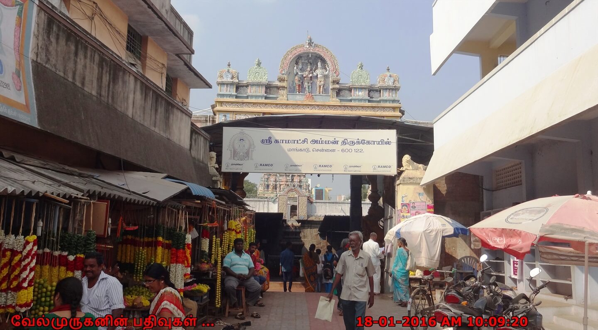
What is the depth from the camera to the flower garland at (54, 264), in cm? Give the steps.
Edge pixels: (55, 251), (55, 282)
True size parallel to the image plane ~ 30.8 cm
Size in pixels = 282 - 251 = 31 px
Focal length ~ 500 px
Depth = focal length * true size / size in pixels = 500 * 30.8 / 31 = 496.8 cm
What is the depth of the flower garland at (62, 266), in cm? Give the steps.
Edge pixels: (63, 252), (61, 279)
True size parallel to the image plane ~ 27.6 cm
Size in pixels = sqrt((63 - 61)**2 + (279 - 252)**2) = 27 px
Depth = focal length * true size / size in pixels = 500 * 27.6 / 27 = 511.1 cm
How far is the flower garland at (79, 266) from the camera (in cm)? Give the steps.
Edge pixels: (79, 254), (78, 278)
True size parallel to the image plane ~ 25.1 cm
Size in pixels = sqrt((79 - 78)**2 + (278 - 254)**2) = 24 px
Depth = focal length * true size / size in pixels = 500 * 25.1 / 24 = 522.9 cm
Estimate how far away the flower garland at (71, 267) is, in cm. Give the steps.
Edge pixels: (71, 255), (69, 276)
True size parallel to the image plane ~ 21.6 cm
Size in pixels = sqrt((71 - 69)**2 + (276 - 255)**2) = 21 px
Depth = focal length * true size / size in pixels = 500 * 21.6 / 21 = 514.3 cm
